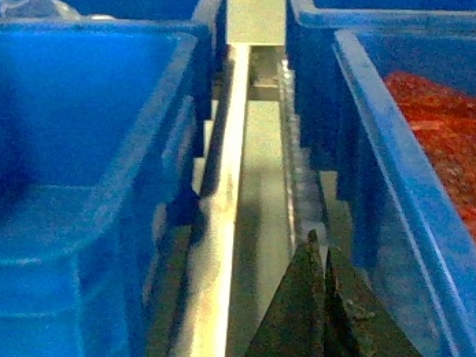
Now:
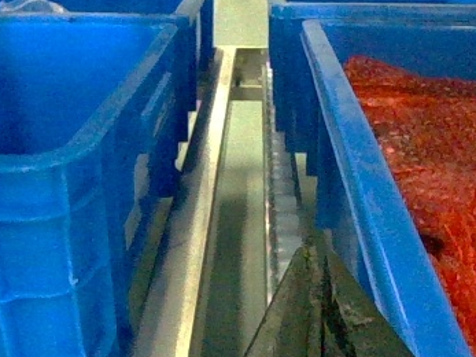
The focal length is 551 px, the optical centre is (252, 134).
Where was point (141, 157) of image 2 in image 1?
[161, 205]
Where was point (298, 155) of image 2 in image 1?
[325, 174]
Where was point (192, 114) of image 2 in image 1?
[208, 124]
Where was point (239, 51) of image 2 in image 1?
[253, 49]
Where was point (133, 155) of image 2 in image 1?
[152, 207]
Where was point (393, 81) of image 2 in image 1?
[436, 101]
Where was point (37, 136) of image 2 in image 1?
[41, 153]
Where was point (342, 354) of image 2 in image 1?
on the gripper
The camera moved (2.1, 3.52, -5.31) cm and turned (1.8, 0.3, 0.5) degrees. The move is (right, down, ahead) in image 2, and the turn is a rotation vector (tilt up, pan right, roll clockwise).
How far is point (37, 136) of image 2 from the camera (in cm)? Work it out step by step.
Match in image 1: (41, 153)
Lens distortion: small
With the camera's turn undone = (41, 153) rotated by (-1.8, -0.3, -0.5) degrees = (38, 172)
Shift in y = 172 - 136 = 36 px
Pixels from centre = 172 - 134 = 38 px
Depth = (focal length * move down - pixels from centre * move ahead) / shift = (551 * 3.52 - 38 * (-5.31)) / 36 = (1939.52 - (-201.78)) / 36 = 2141.3 / 36 = 59.5 cm
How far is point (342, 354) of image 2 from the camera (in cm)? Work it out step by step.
Match in image 1: it moves with the camera, so can't triangulate
Estimated depth: about 7.6 cm
